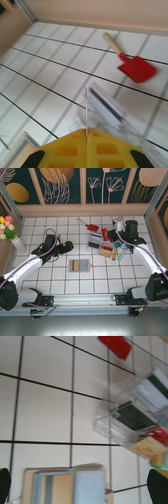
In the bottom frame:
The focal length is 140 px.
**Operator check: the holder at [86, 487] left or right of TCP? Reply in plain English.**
From the hand's current position, the holder at [86, 487] is to the right.

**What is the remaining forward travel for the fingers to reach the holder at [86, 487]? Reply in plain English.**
Moving straight along its axis, the tool tip reaches the level of the holder at [86, 487] after 0.106 m.

